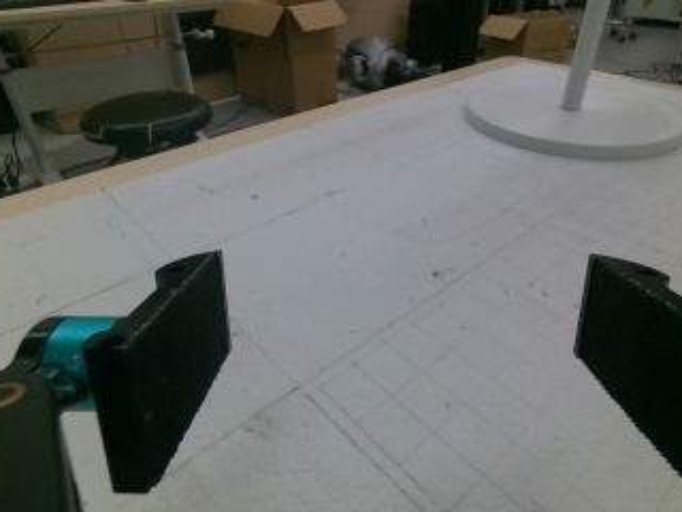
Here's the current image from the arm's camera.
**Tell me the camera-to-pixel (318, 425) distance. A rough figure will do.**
187 mm

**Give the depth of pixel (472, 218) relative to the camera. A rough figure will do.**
314 mm

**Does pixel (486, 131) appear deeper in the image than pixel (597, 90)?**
no

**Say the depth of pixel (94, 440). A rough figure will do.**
186 mm

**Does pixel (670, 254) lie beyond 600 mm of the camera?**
no

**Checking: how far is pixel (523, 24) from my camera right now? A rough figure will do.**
2539 mm

